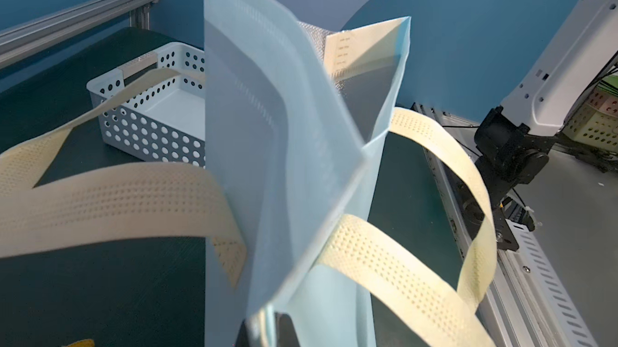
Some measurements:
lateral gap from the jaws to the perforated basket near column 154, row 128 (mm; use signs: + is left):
147
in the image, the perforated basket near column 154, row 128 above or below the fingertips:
above
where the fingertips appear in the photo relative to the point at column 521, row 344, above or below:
above
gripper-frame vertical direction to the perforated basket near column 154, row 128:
down
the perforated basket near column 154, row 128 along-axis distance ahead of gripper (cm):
28.3
